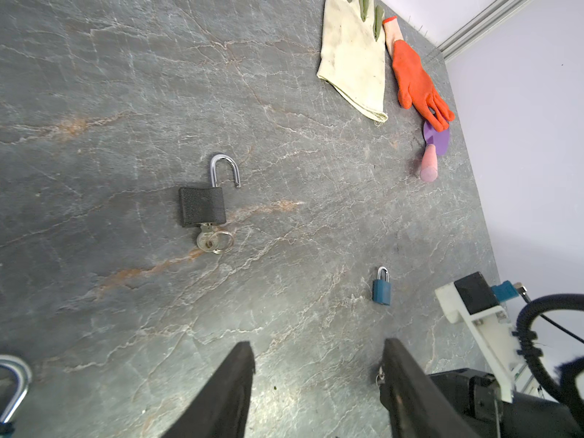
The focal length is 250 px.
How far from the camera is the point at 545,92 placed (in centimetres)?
47.3

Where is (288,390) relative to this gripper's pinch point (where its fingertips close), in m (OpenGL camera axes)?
(-0.010, -0.088, -0.120)

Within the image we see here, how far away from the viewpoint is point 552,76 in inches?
18.30

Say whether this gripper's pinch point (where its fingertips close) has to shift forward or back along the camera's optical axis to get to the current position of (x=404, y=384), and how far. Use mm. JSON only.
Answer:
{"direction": "back", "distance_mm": 22}

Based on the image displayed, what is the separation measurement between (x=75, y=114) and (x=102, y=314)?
0.416ft

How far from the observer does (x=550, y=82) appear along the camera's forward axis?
467mm

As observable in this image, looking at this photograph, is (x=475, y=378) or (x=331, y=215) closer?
(x=475, y=378)

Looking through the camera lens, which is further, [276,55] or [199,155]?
[276,55]

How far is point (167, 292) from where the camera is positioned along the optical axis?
0.609ft

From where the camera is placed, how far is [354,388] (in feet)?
0.817

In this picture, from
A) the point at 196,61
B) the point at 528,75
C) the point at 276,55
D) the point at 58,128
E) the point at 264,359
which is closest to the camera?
the point at 58,128

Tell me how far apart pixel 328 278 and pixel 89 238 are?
19.8 centimetres

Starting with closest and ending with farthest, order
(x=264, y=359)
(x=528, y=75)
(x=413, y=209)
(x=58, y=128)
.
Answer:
(x=58, y=128) < (x=264, y=359) < (x=413, y=209) < (x=528, y=75)

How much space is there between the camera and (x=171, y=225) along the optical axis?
19.7 cm

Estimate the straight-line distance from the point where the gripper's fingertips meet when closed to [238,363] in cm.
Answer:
2.8

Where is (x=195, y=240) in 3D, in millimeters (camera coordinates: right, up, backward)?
(-75, -16, -203)

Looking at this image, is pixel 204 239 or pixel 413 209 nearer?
pixel 204 239

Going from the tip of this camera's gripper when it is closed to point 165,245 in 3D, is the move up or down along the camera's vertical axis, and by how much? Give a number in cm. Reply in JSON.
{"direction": "up", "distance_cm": 3.1}

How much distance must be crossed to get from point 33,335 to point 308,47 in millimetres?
364

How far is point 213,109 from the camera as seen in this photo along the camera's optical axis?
23.5 cm

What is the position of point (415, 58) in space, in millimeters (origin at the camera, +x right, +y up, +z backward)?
(238, 288, -448)

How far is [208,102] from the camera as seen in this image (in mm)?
234

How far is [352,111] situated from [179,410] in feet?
1.162

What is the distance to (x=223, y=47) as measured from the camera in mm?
255

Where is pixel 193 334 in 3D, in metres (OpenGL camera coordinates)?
(-0.071, -0.079, -0.189)

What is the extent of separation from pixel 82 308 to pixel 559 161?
2.476 feet

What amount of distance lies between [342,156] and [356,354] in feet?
0.714
